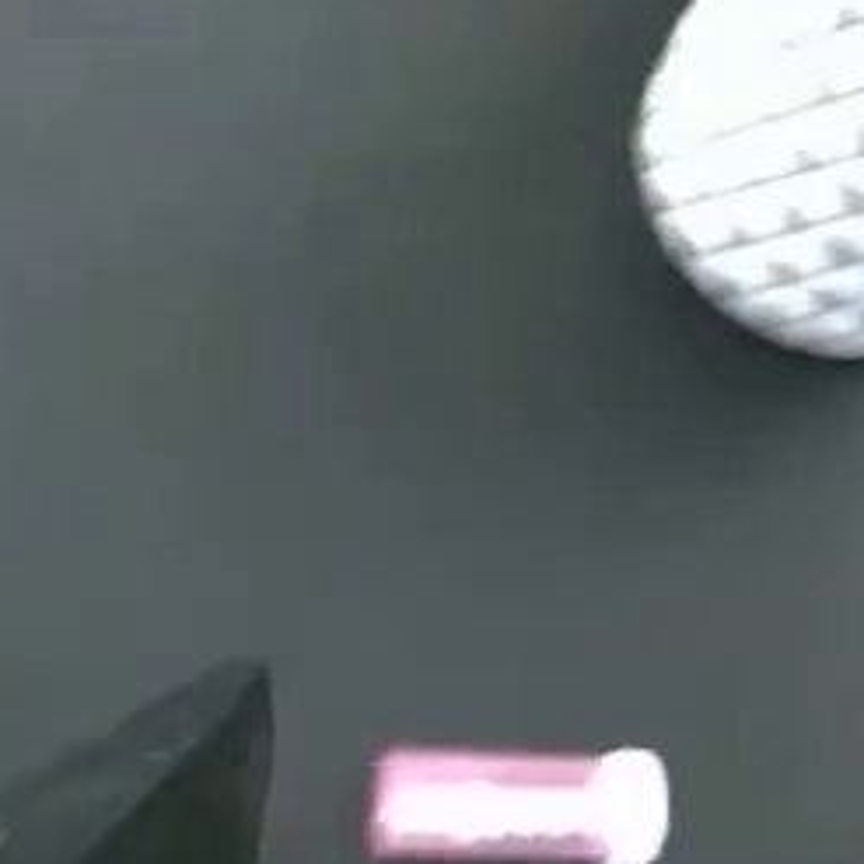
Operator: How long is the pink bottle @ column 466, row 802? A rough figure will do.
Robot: 7 cm
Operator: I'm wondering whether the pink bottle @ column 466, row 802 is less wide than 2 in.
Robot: yes
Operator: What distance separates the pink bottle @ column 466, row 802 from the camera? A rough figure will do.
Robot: 26 cm
